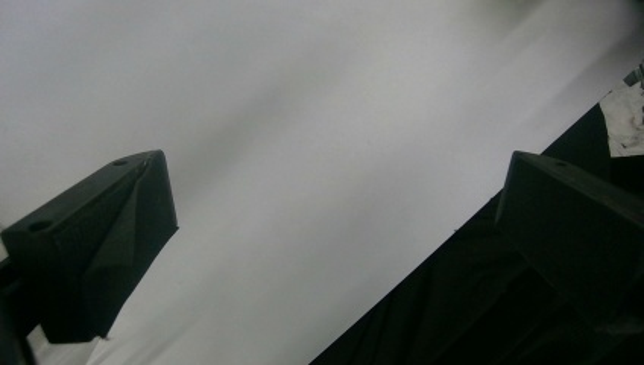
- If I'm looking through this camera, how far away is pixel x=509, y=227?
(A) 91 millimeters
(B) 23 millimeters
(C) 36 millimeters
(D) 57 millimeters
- A
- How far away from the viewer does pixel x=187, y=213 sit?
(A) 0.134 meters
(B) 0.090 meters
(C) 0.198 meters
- C
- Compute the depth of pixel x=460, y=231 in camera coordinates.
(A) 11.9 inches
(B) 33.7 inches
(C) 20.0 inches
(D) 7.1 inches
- A
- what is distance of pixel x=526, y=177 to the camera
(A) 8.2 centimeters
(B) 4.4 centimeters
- A
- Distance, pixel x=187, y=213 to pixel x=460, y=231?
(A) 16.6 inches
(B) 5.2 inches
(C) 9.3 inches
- C
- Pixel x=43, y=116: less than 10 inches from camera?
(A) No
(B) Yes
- B
